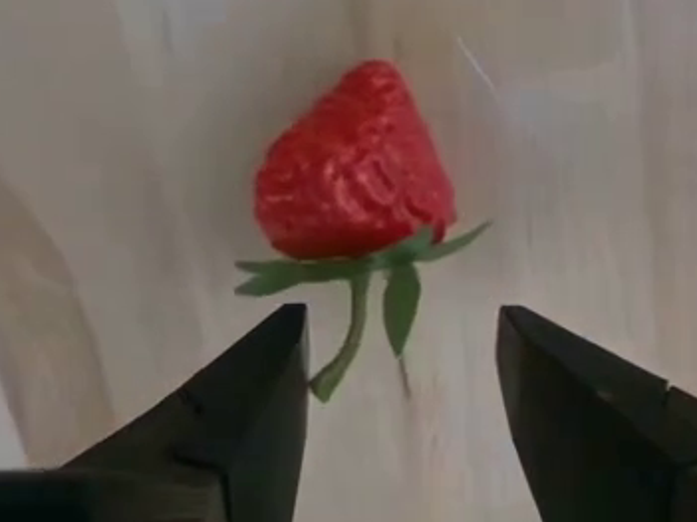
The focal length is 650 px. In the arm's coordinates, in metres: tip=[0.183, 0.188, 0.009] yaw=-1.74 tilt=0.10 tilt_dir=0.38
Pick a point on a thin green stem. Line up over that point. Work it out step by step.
Thin green stem: at (342, 364)
Where the gripper would land: (416, 286)
Error right in the image ≈ -0.014 m
Error up in the image ≈ -0.019 m
Image right, in the arm's axes = (cos(yaw), sin(yaw)) = (cos(-1.74), sin(-1.74)) = (-0.168, -0.986)
Image up, in the arm's axes = (-sin(yaw), cos(yaw)) = (0.986, -0.168)
Move = error right × image right + error up × image up = -0.014 × (-0.168, -0.986) + (-0.019) × (0.986, -0.168) = (-0.016, 0.017) m
Target = tip + move = (0.183, 0.188) + (-0.016, 0.017) = (0.167, 0.205) m
Distance to move = √((-0.016)² + 0.017²) = 0.023 m
Lined up before the move (within 0.02 m)? 0.023 ≥ 0.02, so no
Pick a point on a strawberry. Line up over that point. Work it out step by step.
Strawberry: at (354, 191)
Where the gripper would land: (416, 286)
Error right in the image ≈ -0.011 m
Error up in the image ≈ 0.024 m
Image right, in the arm's axes = (cos(yaw), sin(yaw)) = (cos(-1.74), sin(-1.74)) = (-0.168, -0.986)
Image up, in the arm's axes = (-sin(yaw), cos(yaw)) = (0.986, -0.168)
Move = error right × image right + error up × image up = -0.011 × (-0.168, -0.986) + 0.024 × (0.986, -0.168) = (0.026, 0.007) m
Target = tip + move = (0.183, 0.188) + (0.026, 0.007) = (0.209, 0.195) m
Distance to move = √(0.026² + 0.007²) = 0.027 m
Lined up before the move (within 0.02 m)? 0.027 ≥ 0.02, so no
